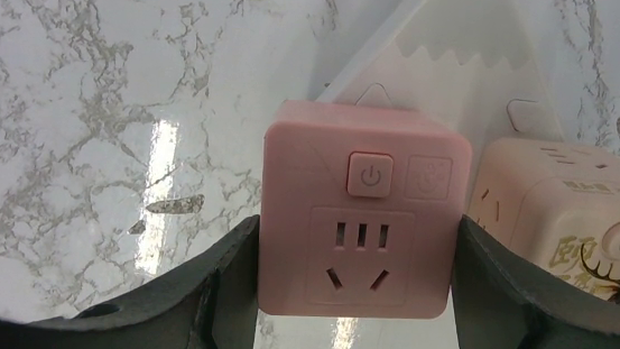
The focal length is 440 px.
Suppose a bug flipped the camera feed horizontally. Would the plug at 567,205 then show up to the right or left of the pink socket block at 366,183?
A) left
B) right

A

Suppose the plug is moved to where the pink socket block at 366,183 now sits. Which way does it go in the image, right or left?
A) right
B) left

B

